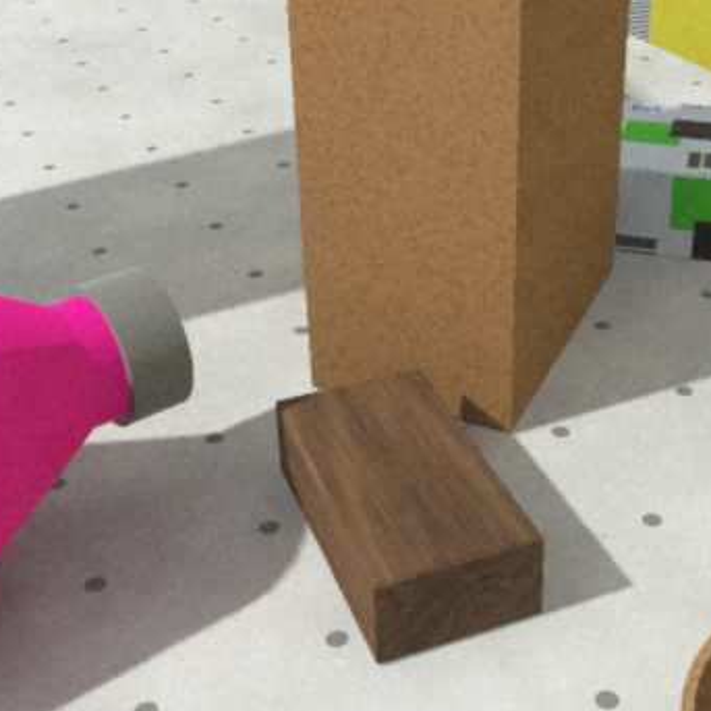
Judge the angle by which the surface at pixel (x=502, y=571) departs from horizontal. 90°
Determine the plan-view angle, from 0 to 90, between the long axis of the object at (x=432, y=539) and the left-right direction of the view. 71°
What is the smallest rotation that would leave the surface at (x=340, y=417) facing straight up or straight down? 0°
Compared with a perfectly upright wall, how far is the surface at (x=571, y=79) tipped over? 0°
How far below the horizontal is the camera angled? 32°
